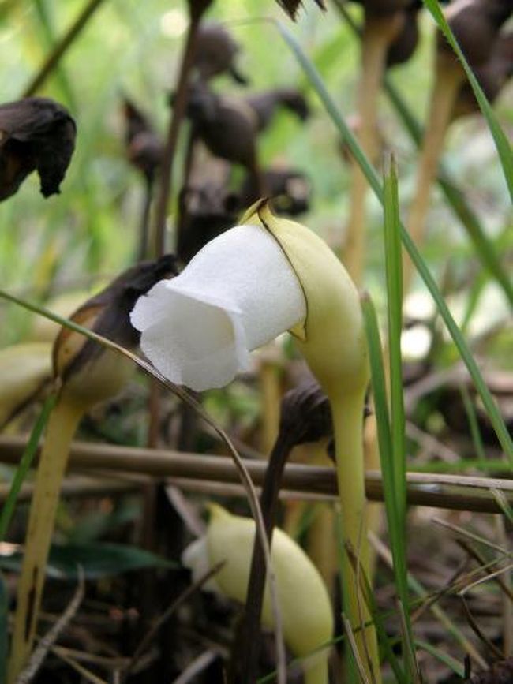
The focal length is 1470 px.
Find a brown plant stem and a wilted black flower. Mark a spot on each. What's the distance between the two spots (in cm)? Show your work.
Brown plant stem: pixel (368, 134), depth: about 26.5 cm
Wilted black flower: pixel (114, 311), depth: about 18.6 cm
Difference across the image: about 5.1 cm
Depth difference = 26.5 - 18.6 = 7.9 cm
Distance = sqrt(difference across the image^2 + depth difference^2) = sqrt(5.1^2 + 7.9^2) = 9.4 cm
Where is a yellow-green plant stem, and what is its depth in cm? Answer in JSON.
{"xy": [40, 530], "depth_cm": 18.9}
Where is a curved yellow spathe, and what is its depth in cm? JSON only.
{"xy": [323, 306], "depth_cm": 16.4}
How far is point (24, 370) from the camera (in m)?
0.204
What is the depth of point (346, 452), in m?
0.172
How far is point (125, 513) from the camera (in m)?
0.258
